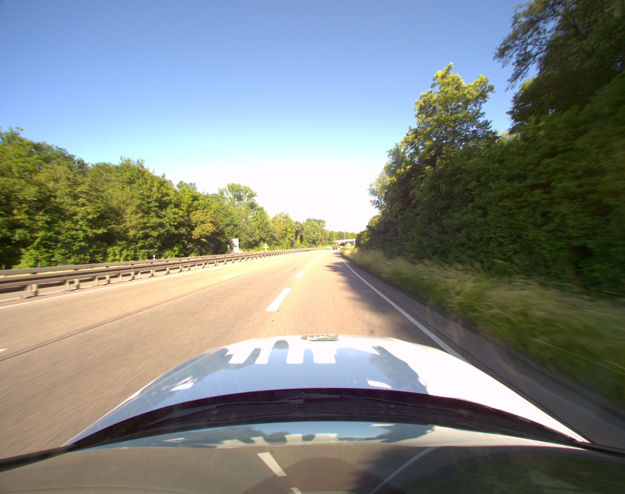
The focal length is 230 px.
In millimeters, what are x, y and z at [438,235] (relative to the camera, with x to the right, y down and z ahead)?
(6551, -524, 12606)

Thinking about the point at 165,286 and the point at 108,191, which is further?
the point at 108,191

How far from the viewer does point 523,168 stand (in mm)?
7438

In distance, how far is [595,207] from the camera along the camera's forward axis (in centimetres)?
573

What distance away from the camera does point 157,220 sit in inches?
1316

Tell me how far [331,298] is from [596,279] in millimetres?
6278

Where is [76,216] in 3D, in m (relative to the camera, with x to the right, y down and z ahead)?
(-27.36, -3.24, 26.59)

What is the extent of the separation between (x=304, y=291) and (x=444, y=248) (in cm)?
772

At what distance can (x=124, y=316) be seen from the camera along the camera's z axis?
537 cm

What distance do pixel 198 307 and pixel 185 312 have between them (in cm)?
52

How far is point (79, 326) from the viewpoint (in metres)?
4.69

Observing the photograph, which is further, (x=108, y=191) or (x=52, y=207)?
(x=108, y=191)

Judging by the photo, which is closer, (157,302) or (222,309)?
(222,309)

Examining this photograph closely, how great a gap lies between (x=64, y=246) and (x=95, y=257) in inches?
142

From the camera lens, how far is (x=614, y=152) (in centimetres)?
527

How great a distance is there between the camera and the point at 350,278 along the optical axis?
1132 centimetres

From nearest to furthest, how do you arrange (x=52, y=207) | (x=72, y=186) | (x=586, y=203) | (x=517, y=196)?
(x=586, y=203)
(x=517, y=196)
(x=52, y=207)
(x=72, y=186)

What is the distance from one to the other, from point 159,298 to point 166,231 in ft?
111

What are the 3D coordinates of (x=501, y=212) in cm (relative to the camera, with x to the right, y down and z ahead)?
(638, -112, 808)

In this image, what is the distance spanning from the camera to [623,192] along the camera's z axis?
518cm

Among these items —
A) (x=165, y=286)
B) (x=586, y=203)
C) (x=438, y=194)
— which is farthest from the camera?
(x=438, y=194)

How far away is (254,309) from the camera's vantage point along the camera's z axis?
5.98 meters

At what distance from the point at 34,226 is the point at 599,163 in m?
35.6
